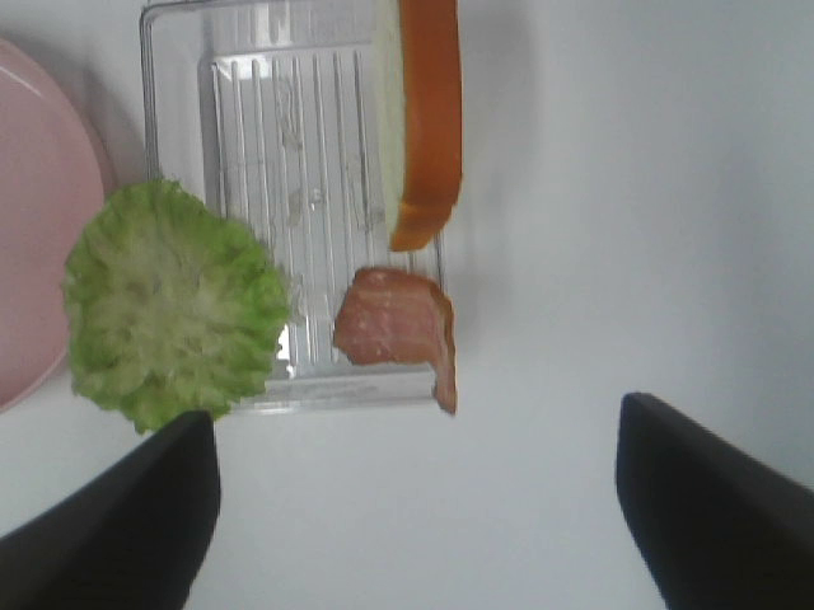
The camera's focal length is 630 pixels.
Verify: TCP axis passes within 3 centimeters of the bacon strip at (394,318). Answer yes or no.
no
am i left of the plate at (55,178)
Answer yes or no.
no
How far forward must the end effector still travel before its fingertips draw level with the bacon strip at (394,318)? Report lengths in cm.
18.9 centimeters
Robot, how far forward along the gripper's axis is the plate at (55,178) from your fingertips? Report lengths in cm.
22.0 centimeters
